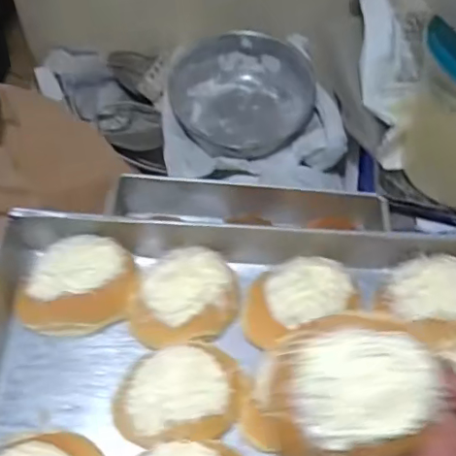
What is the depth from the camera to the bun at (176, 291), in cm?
55.0
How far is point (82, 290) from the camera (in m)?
0.526
